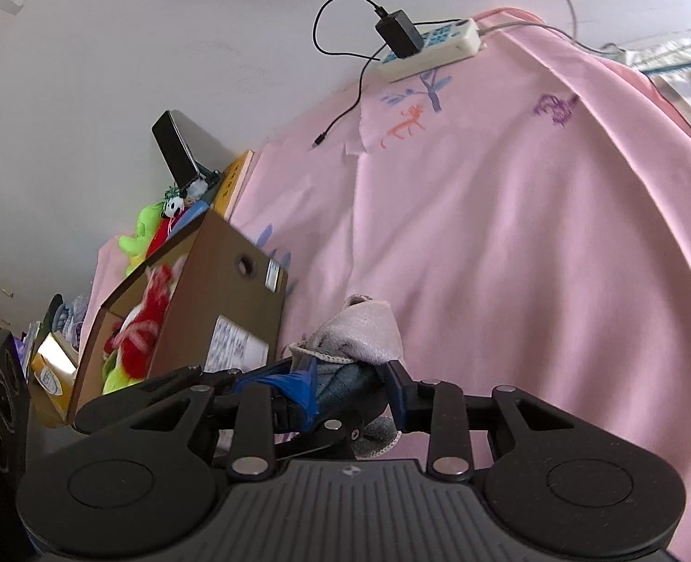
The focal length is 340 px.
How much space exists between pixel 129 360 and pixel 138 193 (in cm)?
71.1

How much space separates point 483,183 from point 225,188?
51.6 cm

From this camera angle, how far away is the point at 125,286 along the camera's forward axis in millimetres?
396

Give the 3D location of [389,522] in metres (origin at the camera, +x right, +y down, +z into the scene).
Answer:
(0.006, 0.037, 0.042)

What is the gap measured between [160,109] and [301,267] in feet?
1.750

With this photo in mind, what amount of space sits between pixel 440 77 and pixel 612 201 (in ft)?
1.028

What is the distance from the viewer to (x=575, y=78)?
237 mm

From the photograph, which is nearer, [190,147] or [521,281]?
[521,281]

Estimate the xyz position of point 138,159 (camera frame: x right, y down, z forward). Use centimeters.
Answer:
(-48.7, -28.5, 65.9)

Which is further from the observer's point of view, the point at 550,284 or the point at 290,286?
the point at 290,286

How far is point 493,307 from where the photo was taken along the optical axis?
197 mm

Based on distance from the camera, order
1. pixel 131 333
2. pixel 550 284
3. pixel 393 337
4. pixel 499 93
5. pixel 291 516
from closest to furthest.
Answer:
pixel 291 516 → pixel 393 337 → pixel 550 284 → pixel 131 333 → pixel 499 93

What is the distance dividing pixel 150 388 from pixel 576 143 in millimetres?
331

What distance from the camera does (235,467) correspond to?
2.12 inches

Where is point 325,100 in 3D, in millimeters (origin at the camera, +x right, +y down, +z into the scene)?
(-40, -339, 579)

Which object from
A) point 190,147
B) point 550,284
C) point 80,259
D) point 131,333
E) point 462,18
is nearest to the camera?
point 550,284

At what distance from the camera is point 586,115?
0.208m

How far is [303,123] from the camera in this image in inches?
23.06

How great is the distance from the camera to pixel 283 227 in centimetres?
41.3

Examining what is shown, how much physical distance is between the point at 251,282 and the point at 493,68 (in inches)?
14.65

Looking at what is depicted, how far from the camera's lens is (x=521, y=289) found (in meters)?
0.190

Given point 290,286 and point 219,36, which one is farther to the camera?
point 219,36

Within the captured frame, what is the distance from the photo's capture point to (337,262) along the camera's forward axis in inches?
12.14
